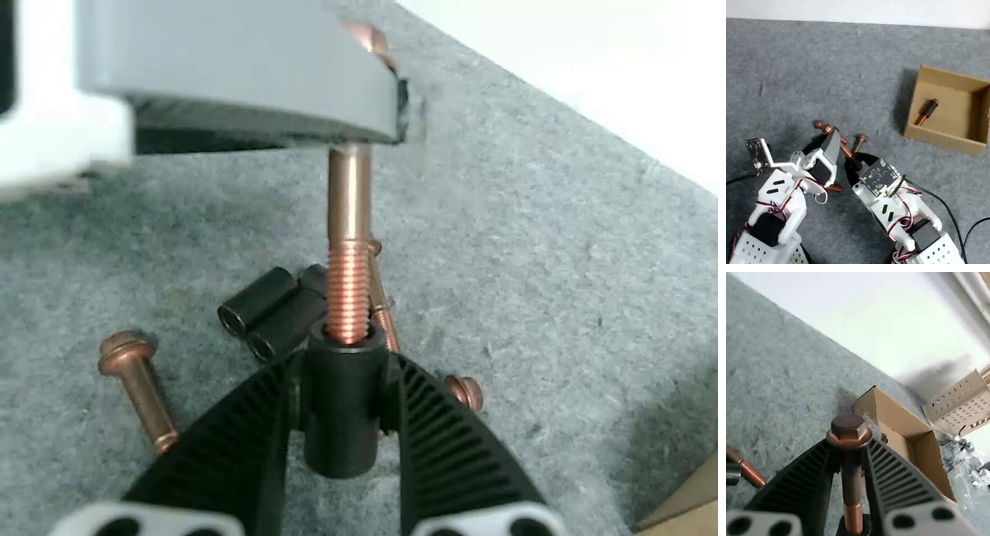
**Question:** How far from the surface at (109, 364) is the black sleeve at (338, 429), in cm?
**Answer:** 11.3 cm

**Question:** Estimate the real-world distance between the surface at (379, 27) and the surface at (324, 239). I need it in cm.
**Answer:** 28.0 cm

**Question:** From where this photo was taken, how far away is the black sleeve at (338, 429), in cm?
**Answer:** 11.6 cm

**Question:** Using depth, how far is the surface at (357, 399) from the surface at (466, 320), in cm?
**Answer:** 14.6 cm

